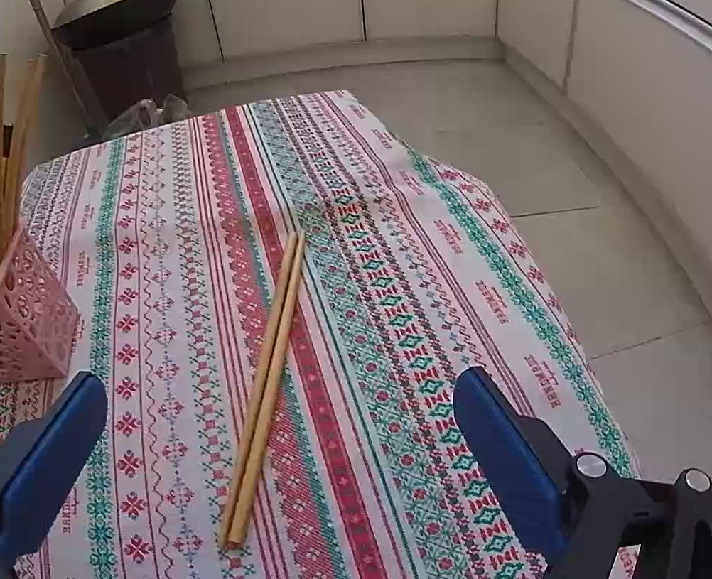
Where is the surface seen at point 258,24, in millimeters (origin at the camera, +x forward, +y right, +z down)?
(996, -239, -708)

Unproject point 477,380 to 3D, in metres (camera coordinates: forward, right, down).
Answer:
(0.106, 0.031, 0.023)

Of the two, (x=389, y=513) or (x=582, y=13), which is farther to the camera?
(x=582, y=13)

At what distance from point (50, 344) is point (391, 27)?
3.826 feet

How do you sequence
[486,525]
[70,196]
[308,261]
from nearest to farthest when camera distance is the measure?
[486,525], [308,261], [70,196]

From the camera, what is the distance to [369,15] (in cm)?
103.1

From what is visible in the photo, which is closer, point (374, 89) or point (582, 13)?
point (582, 13)

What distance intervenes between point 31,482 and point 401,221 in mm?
332

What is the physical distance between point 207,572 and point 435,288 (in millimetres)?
239

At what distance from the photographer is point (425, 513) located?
0.218 meters

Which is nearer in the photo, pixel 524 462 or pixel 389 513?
pixel 524 462

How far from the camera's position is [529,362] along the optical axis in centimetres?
27.0

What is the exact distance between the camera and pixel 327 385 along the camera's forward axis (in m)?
0.271

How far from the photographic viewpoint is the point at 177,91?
91.3 cm

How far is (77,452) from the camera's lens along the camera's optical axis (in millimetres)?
82

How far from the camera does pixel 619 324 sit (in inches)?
23.43

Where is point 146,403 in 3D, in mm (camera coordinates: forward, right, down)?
(261, -136, 79)

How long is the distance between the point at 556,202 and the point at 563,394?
2.037 feet

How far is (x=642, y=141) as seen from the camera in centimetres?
66.1

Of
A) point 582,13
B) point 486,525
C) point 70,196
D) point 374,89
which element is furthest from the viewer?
point 374,89

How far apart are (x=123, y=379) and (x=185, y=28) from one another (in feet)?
3.492

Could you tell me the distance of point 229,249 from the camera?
34.8 centimetres

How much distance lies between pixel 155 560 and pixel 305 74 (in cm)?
121.9
